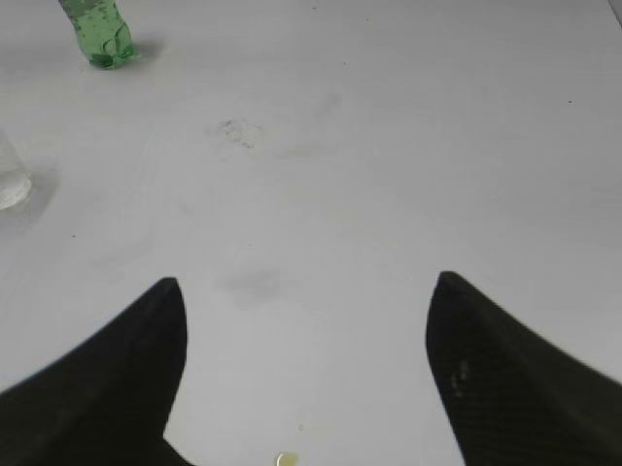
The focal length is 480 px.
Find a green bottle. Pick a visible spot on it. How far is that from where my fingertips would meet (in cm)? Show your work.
Where the fingertips would meet: pixel (308, 315), depth ≈ 12.1 cm
Green bottle: pixel (104, 39), depth ≈ 55.2 cm
Ahead = object depth - fingertip depth = 55.2 - 12.1 = 43.1 cm
Right of the fingertips ≈ -23.8 cm
Down from the fingertips ≈ -22.8 cm
Distance = √(ahead² + right² + down²) = √(43.1² + (-23.8)² + (-22.8)²) = 54.3 cm
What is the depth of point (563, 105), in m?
0.477
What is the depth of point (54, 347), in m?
0.354
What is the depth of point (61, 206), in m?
0.441
